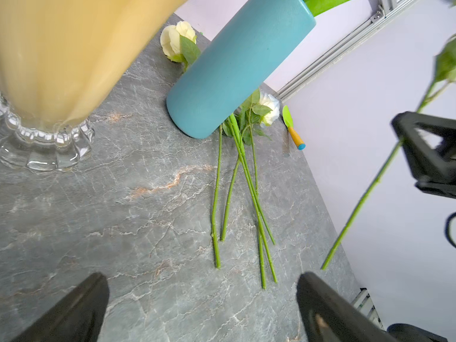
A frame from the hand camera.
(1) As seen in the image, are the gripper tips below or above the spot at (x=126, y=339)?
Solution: Above
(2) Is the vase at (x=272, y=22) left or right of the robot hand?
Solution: Right
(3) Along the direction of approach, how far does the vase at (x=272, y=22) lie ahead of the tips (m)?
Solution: About 0.201 m
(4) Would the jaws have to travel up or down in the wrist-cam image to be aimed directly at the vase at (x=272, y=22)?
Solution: Up
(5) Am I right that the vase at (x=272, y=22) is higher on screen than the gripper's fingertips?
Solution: Yes
